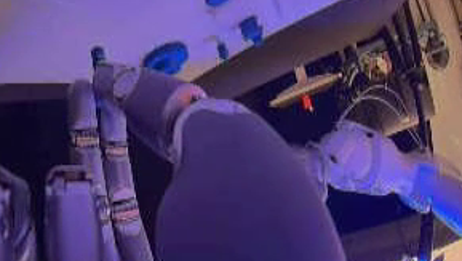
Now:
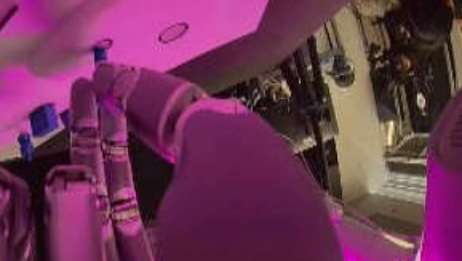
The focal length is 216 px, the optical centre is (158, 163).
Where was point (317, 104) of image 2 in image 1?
[415, 67]
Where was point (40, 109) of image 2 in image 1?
[251, 18]
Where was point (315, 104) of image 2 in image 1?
[413, 67]
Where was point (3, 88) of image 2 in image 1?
out of view
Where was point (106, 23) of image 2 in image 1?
out of view
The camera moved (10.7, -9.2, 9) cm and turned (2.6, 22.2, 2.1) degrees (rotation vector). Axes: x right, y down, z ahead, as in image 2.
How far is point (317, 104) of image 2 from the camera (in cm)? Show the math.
Same point in image 1: (415, 67)
Lens distortion: too large to triangulate
Estimated depth ≈ 49.2 cm
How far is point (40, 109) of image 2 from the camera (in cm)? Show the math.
Same point in image 1: (251, 18)
Lens distortion: too large to triangulate
Estimated depth ≈ 15.8 cm
